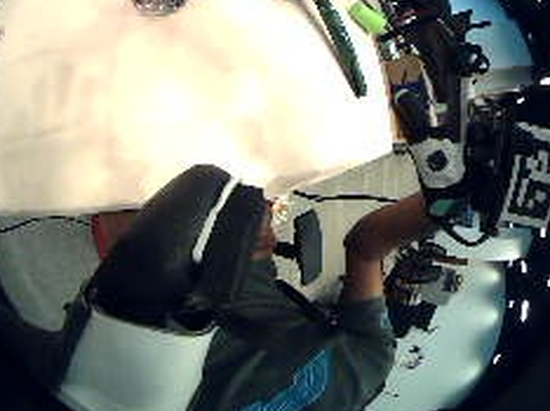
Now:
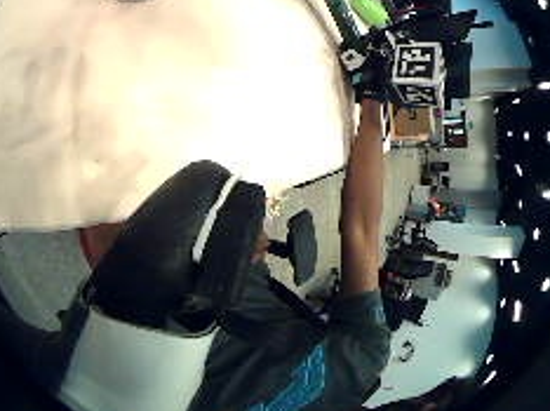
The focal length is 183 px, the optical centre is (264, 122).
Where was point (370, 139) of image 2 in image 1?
moved
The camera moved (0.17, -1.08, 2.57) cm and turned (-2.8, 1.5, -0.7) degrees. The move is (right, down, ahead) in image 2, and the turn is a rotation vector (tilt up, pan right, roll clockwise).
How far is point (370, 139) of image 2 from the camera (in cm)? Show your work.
Match in image 1: it moved, so can't triangulate
Depth by eye ≈ 32.4 cm
